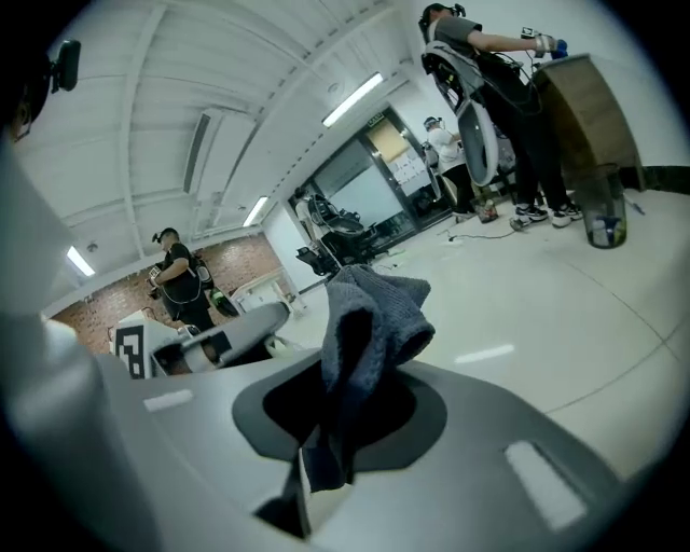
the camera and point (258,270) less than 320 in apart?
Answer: yes
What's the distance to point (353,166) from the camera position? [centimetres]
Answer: Close to 329.5 cm.
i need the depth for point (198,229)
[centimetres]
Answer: The depth is 300.9 cm.
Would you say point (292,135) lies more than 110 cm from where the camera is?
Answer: yes
